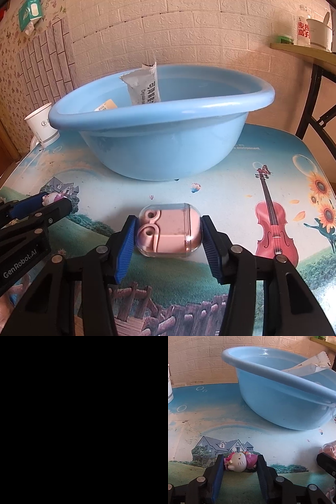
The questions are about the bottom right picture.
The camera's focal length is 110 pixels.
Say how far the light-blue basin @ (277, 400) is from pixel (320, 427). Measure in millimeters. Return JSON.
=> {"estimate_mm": 128}
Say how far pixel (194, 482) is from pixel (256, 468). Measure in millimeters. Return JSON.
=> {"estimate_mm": 65}
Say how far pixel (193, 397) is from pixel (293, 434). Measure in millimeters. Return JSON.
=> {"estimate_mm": 215}
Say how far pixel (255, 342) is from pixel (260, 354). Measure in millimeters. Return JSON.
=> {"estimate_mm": 387}
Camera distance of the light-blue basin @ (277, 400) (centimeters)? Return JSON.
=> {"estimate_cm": 12.8}
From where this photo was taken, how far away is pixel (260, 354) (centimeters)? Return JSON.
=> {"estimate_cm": 25.1}
